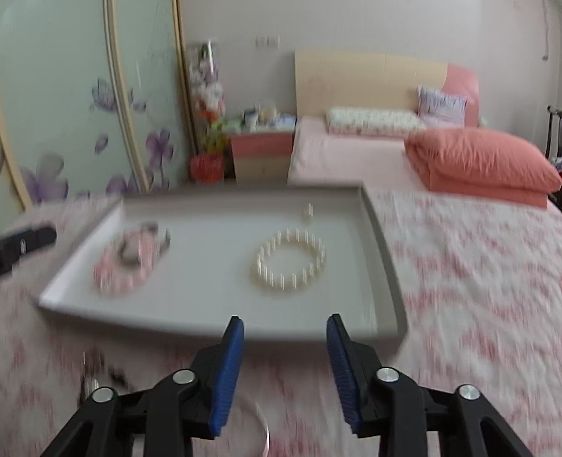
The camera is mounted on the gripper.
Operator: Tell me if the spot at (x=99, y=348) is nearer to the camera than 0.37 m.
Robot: Yep.
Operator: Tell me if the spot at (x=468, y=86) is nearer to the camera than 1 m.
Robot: Nope.
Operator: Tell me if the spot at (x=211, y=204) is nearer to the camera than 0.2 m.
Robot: Nope.
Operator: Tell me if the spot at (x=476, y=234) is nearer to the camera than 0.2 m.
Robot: Nope.
